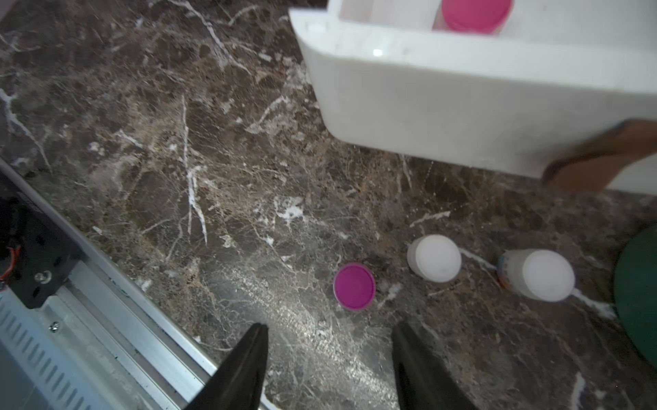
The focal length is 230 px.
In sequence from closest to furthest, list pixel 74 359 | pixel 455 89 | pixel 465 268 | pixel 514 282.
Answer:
1. pixel 455 89
2. pixel 514 282
3. pixel 465 268
4. pixel 74 359

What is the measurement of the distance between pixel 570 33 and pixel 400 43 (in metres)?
0.137

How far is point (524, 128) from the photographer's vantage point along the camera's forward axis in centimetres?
9.6

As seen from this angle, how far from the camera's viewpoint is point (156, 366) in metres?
0.221

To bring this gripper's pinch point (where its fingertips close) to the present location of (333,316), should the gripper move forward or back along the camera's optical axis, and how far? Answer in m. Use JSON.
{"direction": "forward", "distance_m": 0.113}

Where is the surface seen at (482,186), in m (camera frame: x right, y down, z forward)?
(0.143, -0.017, 0.209)

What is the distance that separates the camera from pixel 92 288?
24.5 cm

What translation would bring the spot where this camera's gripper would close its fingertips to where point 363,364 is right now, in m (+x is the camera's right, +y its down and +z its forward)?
(0.031, 0.077, 0.103)

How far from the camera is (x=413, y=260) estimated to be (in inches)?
7.21

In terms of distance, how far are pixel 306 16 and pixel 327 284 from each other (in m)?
0.185

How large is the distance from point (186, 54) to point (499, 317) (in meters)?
0.421

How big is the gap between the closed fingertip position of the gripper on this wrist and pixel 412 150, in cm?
10.9

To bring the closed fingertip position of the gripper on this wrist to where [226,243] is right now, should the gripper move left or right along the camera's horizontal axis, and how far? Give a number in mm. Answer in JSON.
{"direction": "left", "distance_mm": 102}

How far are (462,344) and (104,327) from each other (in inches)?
13.54

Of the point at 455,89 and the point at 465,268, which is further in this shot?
the point at 465,268

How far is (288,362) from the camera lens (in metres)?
0.206

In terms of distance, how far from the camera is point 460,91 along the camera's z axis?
86 mm

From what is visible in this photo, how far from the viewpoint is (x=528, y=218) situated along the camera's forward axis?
0.654 ft

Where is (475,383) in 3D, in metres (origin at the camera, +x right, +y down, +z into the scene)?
(0.120, 0.134, 0.185)

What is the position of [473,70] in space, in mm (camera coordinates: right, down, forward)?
(49, -42, 77)

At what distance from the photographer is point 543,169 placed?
0.121 m

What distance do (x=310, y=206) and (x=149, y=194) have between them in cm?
18.5

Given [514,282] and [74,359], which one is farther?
[74,359]

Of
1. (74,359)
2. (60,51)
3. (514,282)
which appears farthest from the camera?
(60,51)

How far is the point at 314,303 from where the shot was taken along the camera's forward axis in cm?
21.2

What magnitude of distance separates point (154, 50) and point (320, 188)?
27.9 centimetres
